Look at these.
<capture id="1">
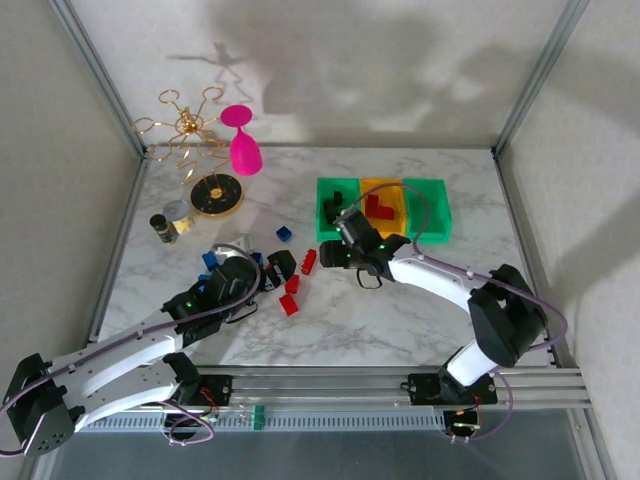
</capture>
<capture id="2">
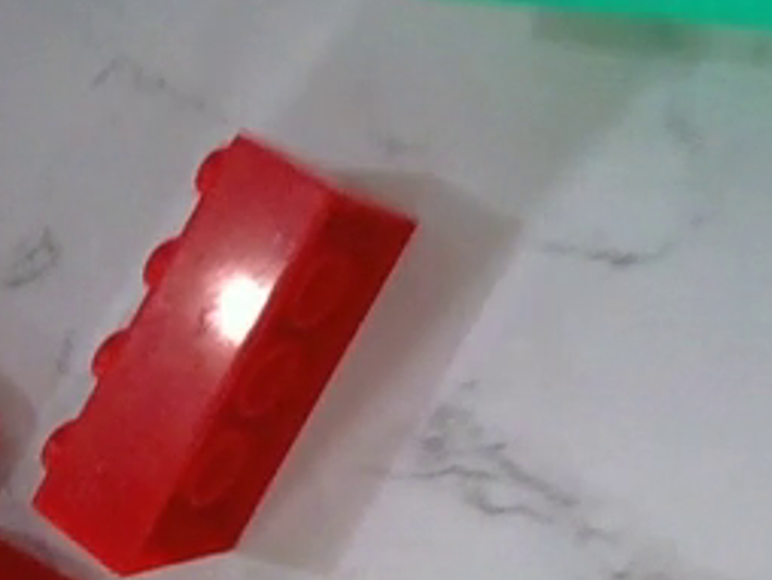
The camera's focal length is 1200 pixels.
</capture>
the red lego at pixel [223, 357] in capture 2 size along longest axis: 0.063 metres.
